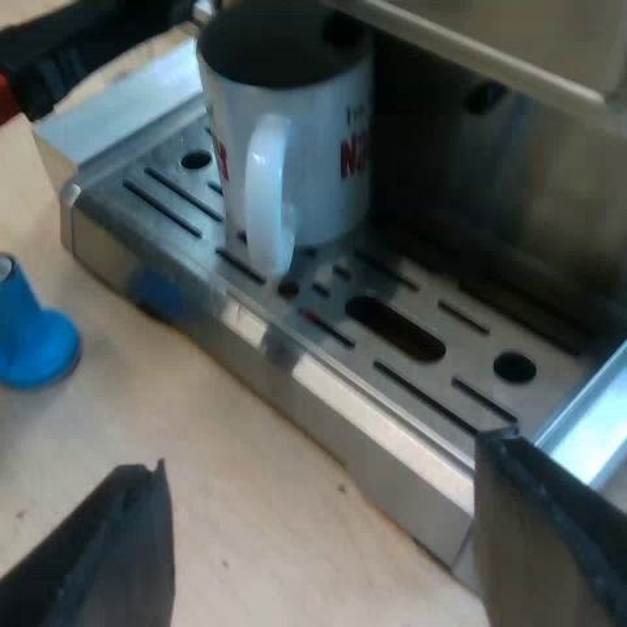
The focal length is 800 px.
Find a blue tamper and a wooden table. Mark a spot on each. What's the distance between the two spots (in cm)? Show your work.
Blue tamper: at (21, 327), depth ~ 41.5 cm
Wooden table: at (5, 497), depth ~ 39.5 cm
Difference in the image plane ~ 8.3 cm
Depth difference = 41.5 - 39.5 = 2.0 cm
Total distance = sqrt(difference in the image plane**2 + depth difference**2) = sqrt(8.3**2 + 2.0**2) = 8.5 cm
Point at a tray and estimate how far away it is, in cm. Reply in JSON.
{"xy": [306, 366], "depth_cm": 36.9}
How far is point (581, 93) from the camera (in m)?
0.192
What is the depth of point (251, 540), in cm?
37.4
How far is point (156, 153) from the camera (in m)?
0.468
